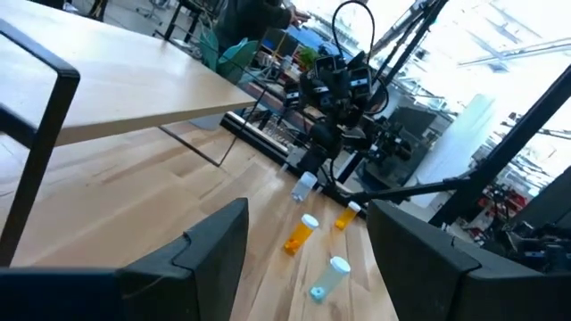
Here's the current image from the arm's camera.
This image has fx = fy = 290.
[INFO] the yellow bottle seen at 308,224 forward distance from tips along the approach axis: 278 mm
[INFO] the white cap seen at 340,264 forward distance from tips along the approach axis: 207 mm
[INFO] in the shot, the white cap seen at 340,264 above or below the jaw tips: below
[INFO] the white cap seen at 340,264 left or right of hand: right
